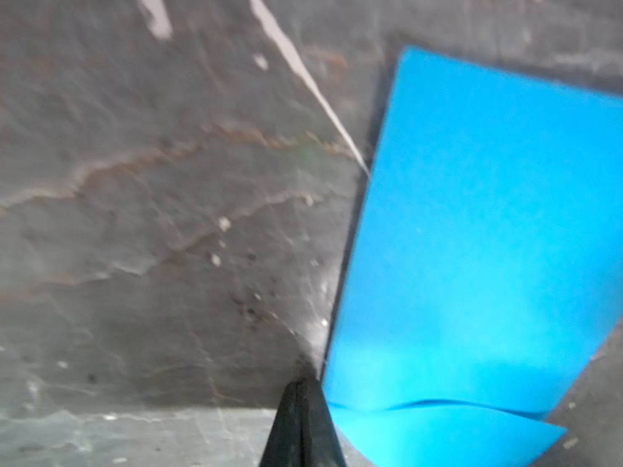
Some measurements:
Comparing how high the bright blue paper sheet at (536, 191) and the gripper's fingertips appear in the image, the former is higher.
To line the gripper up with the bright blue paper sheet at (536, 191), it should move 67 mm right and 63 mm up.
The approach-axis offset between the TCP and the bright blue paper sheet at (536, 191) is 14 mm.
